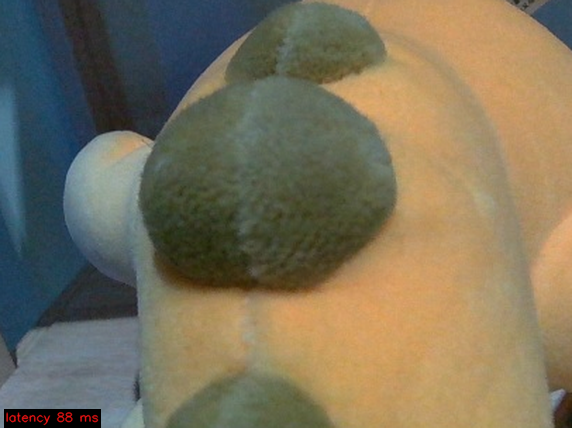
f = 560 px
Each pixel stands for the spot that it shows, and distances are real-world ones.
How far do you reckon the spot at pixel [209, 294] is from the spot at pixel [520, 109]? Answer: Approx. 77 mm
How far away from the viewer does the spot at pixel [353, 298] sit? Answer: Approx. 61 mm
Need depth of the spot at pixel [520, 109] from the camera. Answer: Approx. 109 mm
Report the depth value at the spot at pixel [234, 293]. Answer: Approx. 61 mm
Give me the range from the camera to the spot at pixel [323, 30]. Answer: Approx. 73 mm
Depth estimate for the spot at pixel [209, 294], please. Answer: Approx. 61 mm
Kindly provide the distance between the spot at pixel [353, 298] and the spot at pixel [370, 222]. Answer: Approx. 8 mm
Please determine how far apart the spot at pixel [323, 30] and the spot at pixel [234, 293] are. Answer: Approx. 37 mm
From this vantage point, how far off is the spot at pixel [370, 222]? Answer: Approx. 61 mm
